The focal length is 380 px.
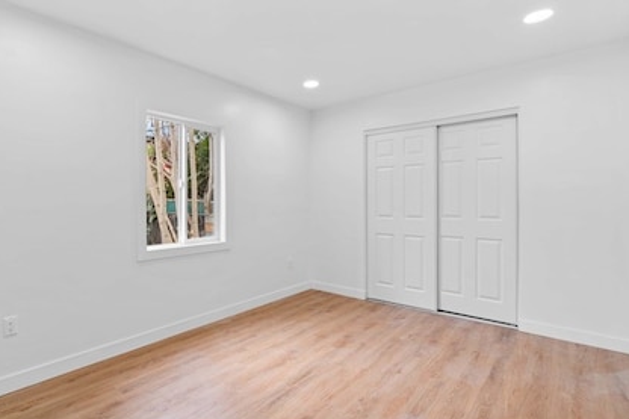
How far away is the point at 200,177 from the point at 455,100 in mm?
2625

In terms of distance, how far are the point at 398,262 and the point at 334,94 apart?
6.58ft

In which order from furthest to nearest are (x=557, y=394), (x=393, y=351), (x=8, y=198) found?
(x=393, y=351) → (x=557, y=394) → (x=8, y=198)

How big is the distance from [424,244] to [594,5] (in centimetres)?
237

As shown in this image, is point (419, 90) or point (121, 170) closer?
point (121, 170)

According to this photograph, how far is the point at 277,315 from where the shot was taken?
386 cm

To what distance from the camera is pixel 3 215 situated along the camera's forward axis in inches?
80.9

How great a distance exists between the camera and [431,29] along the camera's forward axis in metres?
2.81

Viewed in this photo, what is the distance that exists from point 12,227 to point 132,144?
40.4 inches

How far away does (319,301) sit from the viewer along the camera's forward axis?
14.5 ft

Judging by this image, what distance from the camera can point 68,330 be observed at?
7.88ft

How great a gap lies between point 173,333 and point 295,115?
2.87 meters

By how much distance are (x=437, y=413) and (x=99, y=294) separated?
7.58 feet

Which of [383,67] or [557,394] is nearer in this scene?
[557,394]

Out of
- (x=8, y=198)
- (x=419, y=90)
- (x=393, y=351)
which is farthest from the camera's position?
(x=419, y=90)

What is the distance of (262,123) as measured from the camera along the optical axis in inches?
164

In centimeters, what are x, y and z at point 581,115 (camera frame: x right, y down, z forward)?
(211, -77, 340)

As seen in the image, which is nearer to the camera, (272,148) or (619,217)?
(619,217)

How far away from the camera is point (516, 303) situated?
3730 millimetres

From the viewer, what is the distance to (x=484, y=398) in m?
2.42

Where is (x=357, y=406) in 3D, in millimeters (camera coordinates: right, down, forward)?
(221, 1109, 2229)

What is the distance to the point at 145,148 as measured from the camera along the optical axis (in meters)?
2.89

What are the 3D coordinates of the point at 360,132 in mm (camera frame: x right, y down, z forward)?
(498, -910, 4544)
